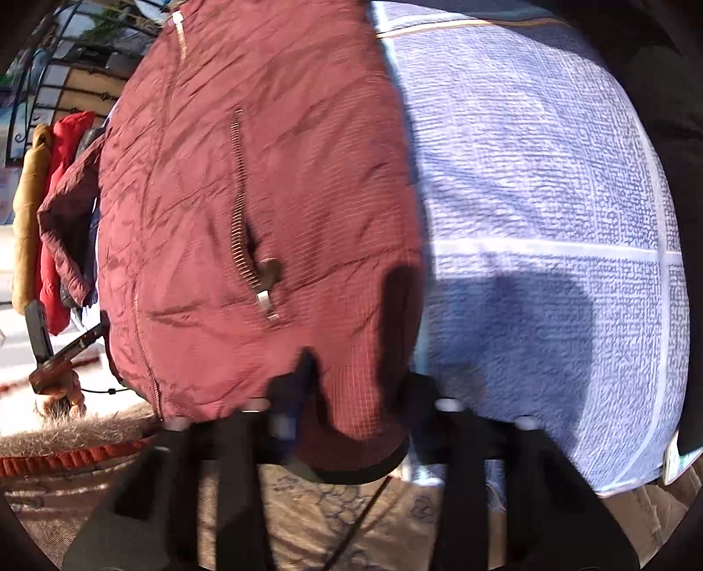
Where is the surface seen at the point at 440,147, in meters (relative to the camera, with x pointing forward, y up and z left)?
(0.121, 0.069, -0.045)

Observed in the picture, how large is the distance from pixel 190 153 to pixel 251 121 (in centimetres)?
7.3

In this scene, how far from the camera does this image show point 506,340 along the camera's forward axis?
115 millimetres

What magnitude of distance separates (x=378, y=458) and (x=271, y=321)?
0.282 feet

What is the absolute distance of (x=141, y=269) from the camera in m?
0.204

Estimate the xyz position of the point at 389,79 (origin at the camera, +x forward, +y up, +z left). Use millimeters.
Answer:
(114, 109, -20)

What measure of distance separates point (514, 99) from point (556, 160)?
0.132 ft

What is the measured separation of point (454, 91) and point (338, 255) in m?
0.112

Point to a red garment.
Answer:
(61, 185)

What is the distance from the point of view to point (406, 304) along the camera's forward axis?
103 millimetres

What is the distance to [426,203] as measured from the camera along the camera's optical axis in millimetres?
125

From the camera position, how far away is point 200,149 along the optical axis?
0.172 metres

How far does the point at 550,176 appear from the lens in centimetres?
10.0

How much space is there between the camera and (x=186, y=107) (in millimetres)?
187

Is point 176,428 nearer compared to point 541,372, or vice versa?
point 176,428

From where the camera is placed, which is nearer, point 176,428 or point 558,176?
point 176,428

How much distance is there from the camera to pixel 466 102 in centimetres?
11.2
